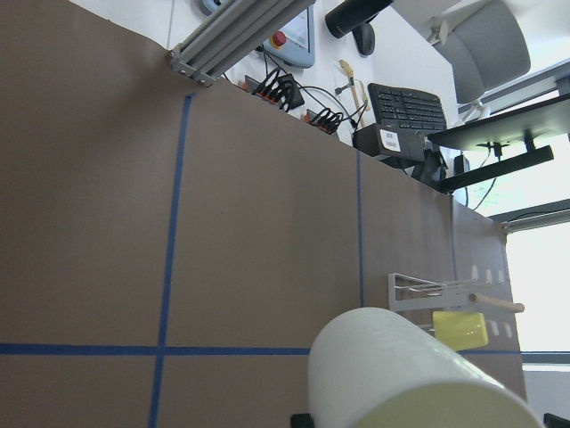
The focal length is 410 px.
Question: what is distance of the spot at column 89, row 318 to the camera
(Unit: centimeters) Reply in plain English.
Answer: Its depth is about 43.4 cm.

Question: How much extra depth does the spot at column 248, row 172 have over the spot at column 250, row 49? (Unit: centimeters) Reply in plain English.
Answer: It's 10.2 cm farther away.

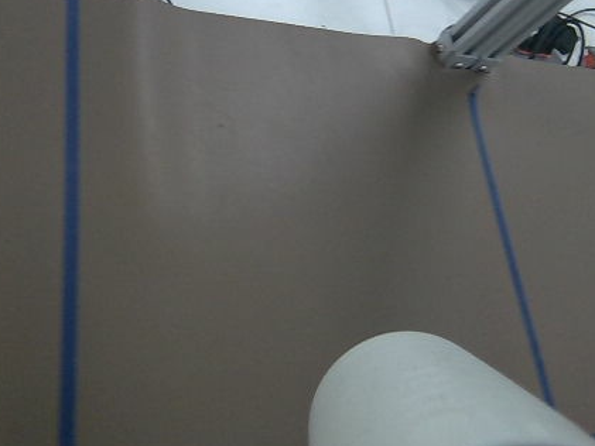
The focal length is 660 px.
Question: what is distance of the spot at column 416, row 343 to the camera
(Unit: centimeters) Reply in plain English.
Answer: Its depth is about 21.7 cm.

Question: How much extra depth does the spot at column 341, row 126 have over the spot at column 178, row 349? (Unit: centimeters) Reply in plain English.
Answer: It's 13.3 cm farther away.

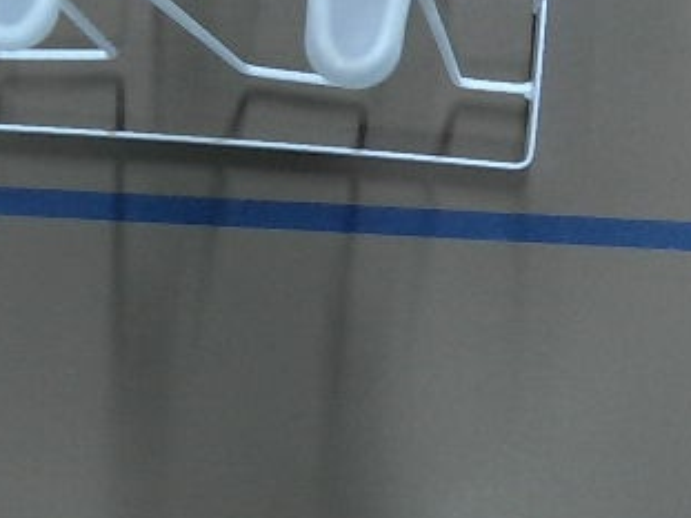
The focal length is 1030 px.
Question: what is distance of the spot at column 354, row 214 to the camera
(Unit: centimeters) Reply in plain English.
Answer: Its depth is about 35.5 cm.

